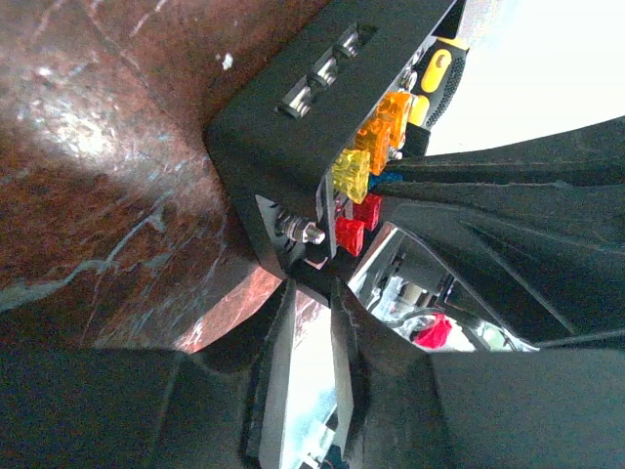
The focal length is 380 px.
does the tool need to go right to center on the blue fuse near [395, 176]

yep

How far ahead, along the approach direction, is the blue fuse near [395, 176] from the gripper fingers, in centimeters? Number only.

2.4

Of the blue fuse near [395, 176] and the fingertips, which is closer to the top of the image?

the blue fuse near [395, 176]

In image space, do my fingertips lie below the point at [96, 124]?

yep

